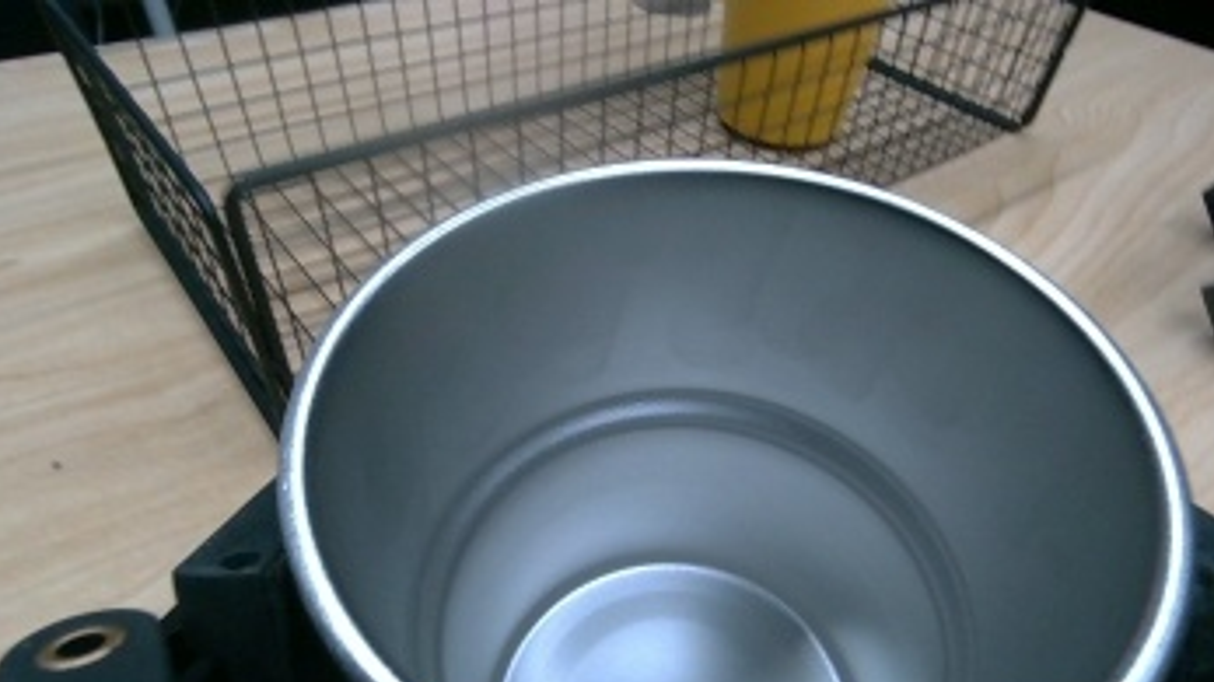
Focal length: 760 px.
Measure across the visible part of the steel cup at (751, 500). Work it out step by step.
True size ≈ 6.7 cm
Edges: (281, 500), (1187, 500)
Size in pixels = 1187 − 281 = 906 px
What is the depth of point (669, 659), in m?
0.129
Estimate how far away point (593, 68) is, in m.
0.394
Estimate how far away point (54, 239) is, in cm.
26.6
